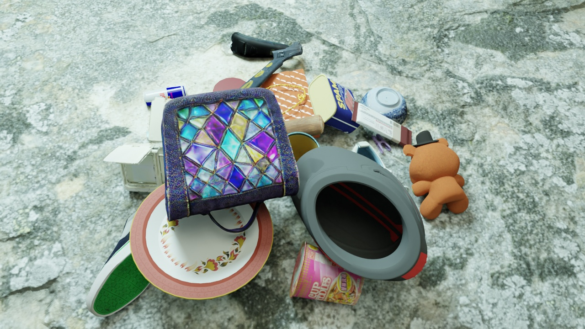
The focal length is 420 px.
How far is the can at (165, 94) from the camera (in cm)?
94.6
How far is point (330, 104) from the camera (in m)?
0.89
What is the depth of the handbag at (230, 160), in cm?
67.7
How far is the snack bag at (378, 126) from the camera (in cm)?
90.9
